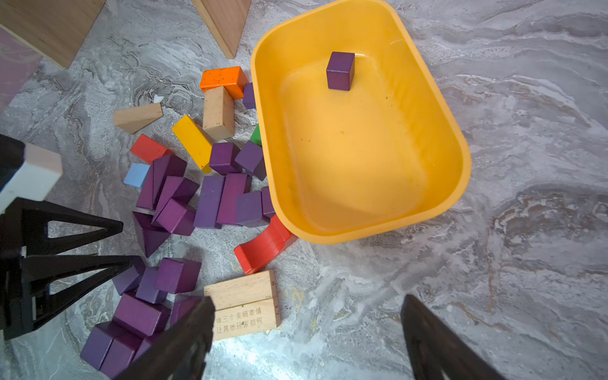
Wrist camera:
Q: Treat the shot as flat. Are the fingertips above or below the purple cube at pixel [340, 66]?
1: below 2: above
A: 1: below
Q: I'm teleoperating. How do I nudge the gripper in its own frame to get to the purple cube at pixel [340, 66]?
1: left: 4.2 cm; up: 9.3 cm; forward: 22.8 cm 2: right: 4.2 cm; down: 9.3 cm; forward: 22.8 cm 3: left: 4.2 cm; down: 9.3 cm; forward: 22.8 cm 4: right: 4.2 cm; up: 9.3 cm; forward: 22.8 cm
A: 4: right: 4.2 cm; up: 9.3 cm; forward: 22.8 cm
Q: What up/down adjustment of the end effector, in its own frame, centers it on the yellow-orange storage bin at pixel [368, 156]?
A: up: 0.6 cm
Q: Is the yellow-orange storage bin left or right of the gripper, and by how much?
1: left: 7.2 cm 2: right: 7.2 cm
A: 2: right: 7.2 cm
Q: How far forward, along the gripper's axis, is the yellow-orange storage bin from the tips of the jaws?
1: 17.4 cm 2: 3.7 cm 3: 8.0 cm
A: 1: 17.4 cm
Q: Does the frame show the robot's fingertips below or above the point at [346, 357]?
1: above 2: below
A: 1: above
